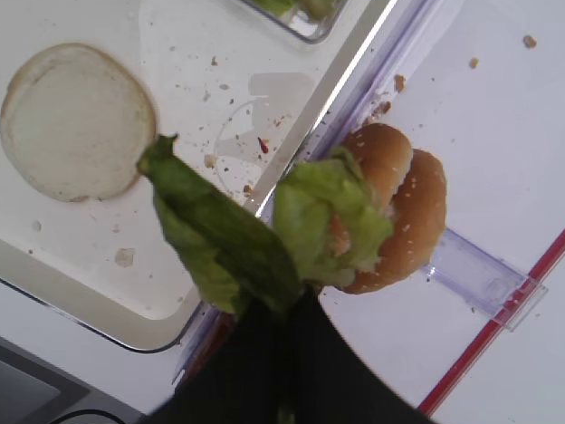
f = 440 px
Prompt: For this image, determine the depth of the spot at x=138, y=315.
[A] 0.314 meters
[B] 0.675 meters
[C] 0.146 meters
[D] 1.455 meters
Response: A

Prompt: Work out how far the spot at x=13, y=107 is from the camera's viewpoint.
[A] 0.127 meters
[B] 0.265 meters
[C] 0.183 meters
Response: B

Prompt: Does the spot at x=241, y=395 lie beyond 0.05 meters of the camera?
[A] No
[B] Yes
Response: B

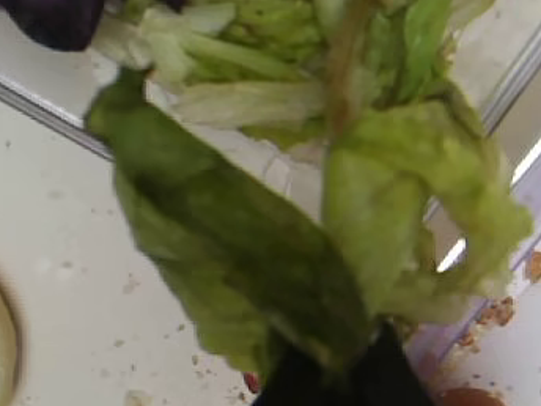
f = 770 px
Prompt: For this image, determine the depth of the spot at x=535, y=392.
[A] 0.114 meters
[B] 0.238 meters
Response: B

Prompt: Work out how far the spot at x=217, y=114 is from the camera's viewpoint.
[A] 0.063 meters
[B] 0.092 meters
[C] 0.133 meters
[D] 0.192 meters
Response: D

Prompt: Does the spot at x=412, y=166 lie beyond 0.19 meters of the camera?
[A] No
[B] Yes
Response: A

